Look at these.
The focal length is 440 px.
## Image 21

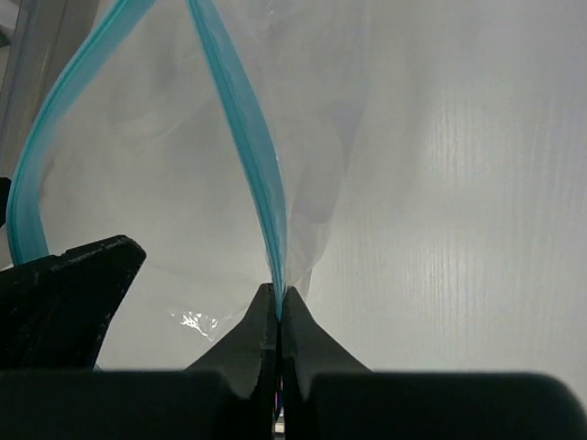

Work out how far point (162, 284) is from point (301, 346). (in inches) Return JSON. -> {"answer_in": 11.4}
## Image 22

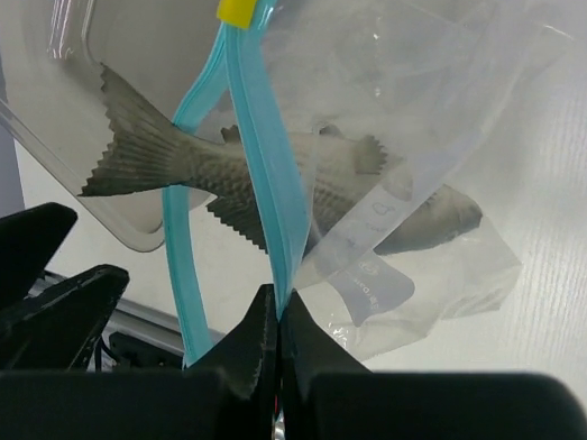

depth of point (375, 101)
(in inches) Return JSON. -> {"answer_in": 12.6}
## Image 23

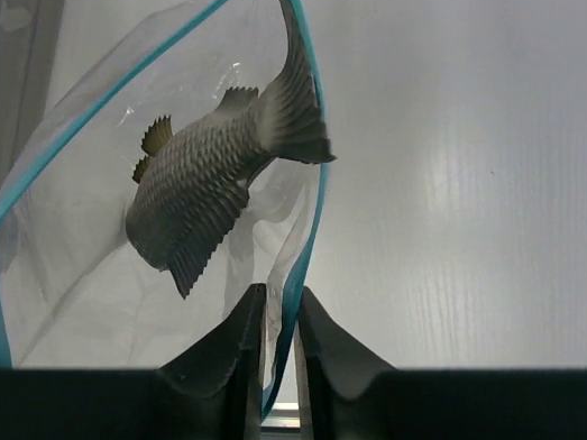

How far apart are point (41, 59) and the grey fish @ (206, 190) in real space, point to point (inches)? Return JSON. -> {"answer_in": 11.9}
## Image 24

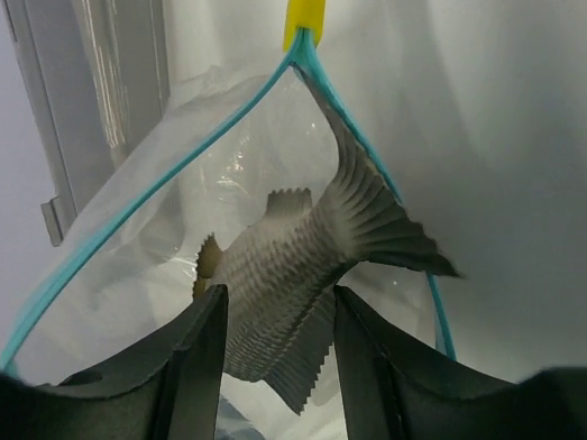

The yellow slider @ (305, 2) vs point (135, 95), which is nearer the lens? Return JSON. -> {"answer": "yellow slider @ (305, 2)"}
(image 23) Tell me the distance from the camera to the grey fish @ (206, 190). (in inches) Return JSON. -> {"answer_in": 6.2}
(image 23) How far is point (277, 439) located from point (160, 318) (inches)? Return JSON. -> {"answer_in": 5.7}
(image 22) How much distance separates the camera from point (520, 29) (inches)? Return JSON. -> {"answer_in": 10.8}
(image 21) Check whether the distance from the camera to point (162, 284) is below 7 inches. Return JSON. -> {"answer": false}
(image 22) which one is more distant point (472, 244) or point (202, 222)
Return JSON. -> {"answer": "point (202, 222)"}
